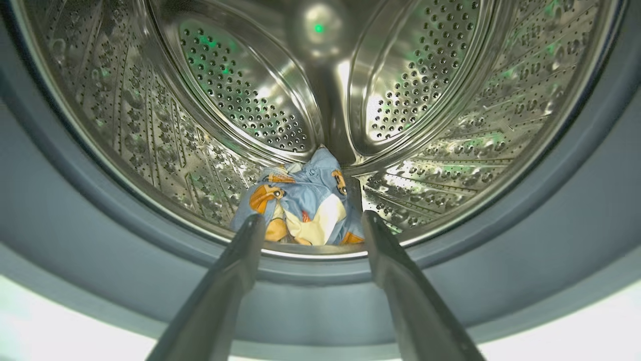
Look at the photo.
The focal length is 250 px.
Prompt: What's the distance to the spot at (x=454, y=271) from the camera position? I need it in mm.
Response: 163

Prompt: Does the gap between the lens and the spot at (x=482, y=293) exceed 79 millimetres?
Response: yes

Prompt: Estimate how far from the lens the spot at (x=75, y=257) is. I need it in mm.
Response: 130

